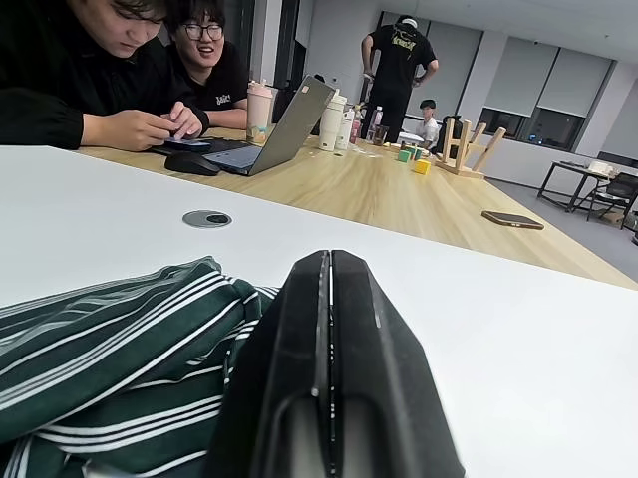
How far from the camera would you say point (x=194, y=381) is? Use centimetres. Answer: It's 16.1 centimetres away.
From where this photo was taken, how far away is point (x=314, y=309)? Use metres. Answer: It's roughly 0.067 metres from the lens.
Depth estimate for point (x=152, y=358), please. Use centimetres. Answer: 13.4 centimetres, roughly.
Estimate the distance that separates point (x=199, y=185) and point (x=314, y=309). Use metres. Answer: Somewhere around 0.490 metres.
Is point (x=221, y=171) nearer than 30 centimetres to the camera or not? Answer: No.
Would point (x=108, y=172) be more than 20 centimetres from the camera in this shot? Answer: Yes.
